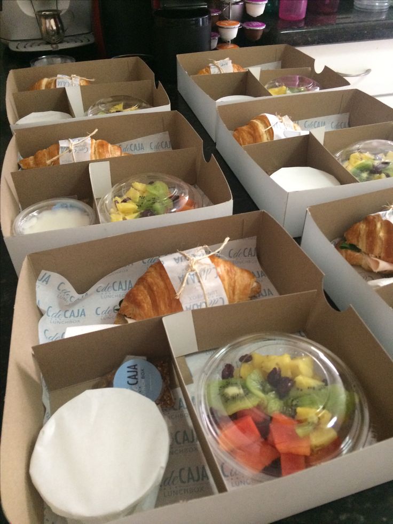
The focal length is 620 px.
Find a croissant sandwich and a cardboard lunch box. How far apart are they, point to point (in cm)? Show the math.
Croissant sandwich: pixel (164, 292), depth ~ 58.1 cm
Cardboard lunch box: pixel (229, 87), depth ~ 92.2 cm
Difference in the image plane ~ 29.9 cm
Depth difference = 92.2 - 58.1 = 34.1 cm
Total distance = sqrt(difference in the image plane**2 + depth difference**2) = sqrt(29.9**2 + 34.1**2) = 45.4 cm
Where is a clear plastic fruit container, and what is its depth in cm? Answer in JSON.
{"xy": [280, 406], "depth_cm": 47.8}
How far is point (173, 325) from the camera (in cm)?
52.5
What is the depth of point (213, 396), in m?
0.497
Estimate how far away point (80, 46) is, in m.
1.147
